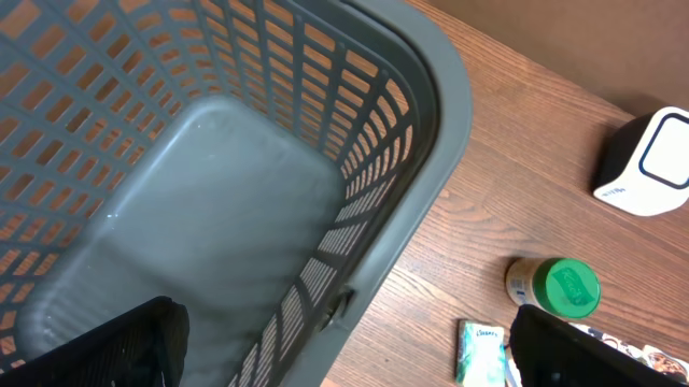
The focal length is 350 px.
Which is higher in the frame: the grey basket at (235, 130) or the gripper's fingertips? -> the grey basket at (235, 130)
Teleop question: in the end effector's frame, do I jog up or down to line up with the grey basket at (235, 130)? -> down
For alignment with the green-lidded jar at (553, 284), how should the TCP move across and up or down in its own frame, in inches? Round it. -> right 9 in; down 7 in
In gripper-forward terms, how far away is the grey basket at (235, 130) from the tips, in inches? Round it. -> 14 in
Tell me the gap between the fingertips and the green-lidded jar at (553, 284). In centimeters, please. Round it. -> 37 cm
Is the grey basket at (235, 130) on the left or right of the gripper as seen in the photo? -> left
